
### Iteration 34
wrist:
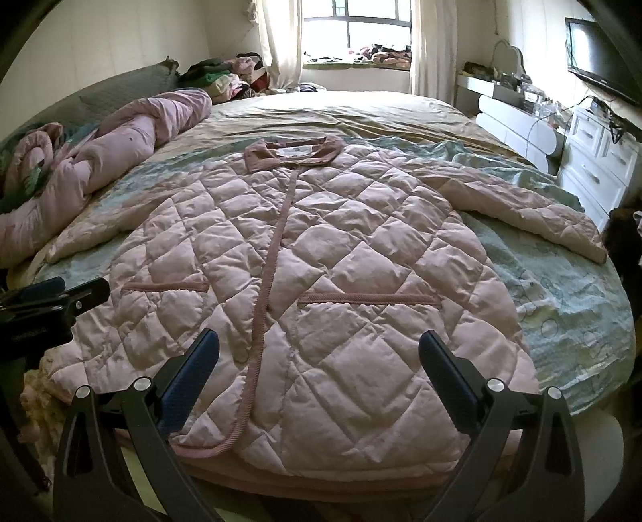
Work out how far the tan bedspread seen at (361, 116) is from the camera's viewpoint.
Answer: 78.1cm
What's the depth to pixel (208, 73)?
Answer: 144.7cm
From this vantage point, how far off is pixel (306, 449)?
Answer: 14.5cm

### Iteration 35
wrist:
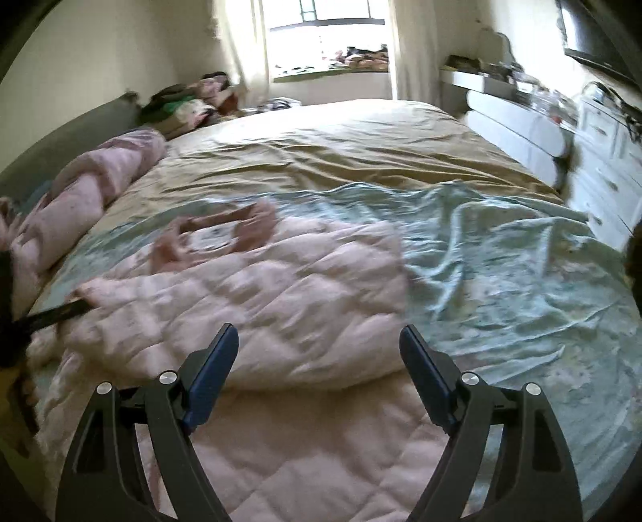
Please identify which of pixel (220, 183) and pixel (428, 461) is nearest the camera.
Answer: pixel (428, 461)
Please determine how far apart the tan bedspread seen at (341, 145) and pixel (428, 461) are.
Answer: 72.1cm
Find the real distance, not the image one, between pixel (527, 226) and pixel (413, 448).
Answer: 38.1cm

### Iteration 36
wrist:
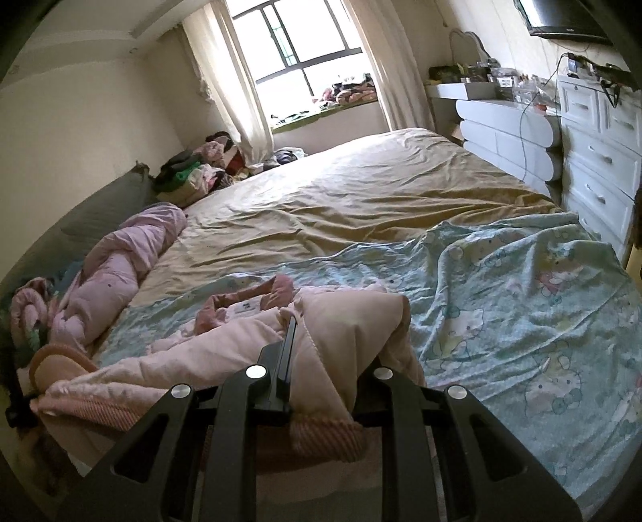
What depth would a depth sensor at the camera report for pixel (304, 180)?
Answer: 110.5cm
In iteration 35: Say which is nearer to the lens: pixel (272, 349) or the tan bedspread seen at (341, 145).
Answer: pixel (272, 349)
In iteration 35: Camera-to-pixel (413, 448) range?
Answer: 13.8cm
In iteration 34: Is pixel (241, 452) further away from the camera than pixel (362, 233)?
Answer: no
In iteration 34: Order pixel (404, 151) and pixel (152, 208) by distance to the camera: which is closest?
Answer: pixel (152, 208)
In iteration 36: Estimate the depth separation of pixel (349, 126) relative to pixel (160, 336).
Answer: 181.4cm
